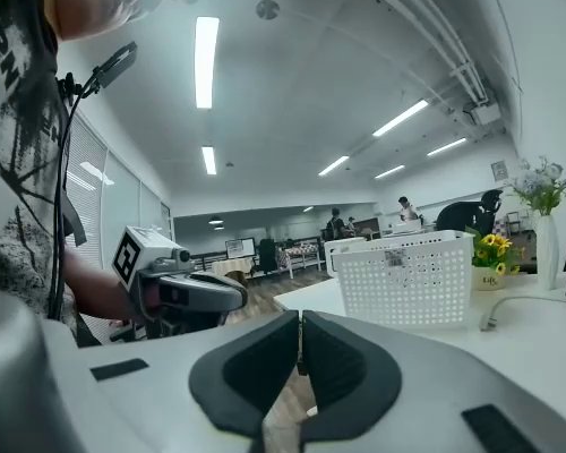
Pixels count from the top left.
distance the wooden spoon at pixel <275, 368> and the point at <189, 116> I'd need a view that shows the wooden spoon, and this one doesn't.
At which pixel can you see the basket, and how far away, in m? <405, 278>, 0.32 m
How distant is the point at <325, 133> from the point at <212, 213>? Looks like 3.87 m.
